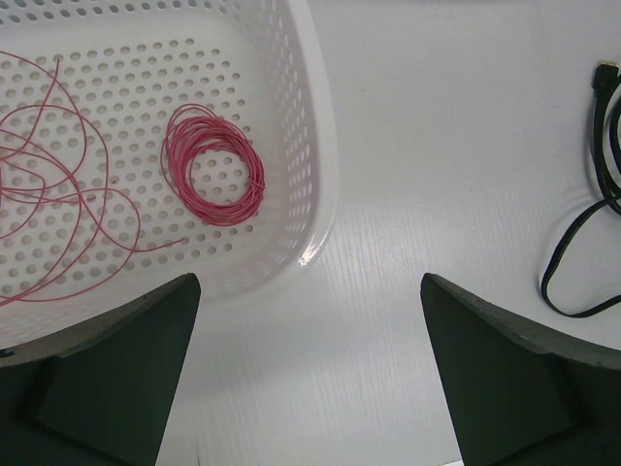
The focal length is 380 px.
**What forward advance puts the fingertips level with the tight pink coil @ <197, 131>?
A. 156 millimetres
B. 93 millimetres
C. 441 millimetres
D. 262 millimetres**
A

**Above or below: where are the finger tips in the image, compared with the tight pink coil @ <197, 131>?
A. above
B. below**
B

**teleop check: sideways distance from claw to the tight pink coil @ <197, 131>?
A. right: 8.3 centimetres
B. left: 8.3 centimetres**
B

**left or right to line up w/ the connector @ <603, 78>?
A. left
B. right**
B

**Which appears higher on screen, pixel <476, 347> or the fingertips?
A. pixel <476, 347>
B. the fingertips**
B

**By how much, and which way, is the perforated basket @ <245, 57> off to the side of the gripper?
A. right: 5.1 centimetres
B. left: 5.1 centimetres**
B

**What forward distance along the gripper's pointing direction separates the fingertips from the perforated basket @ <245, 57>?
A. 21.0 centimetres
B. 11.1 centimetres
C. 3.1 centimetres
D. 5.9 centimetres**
A

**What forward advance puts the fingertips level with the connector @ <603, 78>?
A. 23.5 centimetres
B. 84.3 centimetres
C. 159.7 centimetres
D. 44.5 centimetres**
A

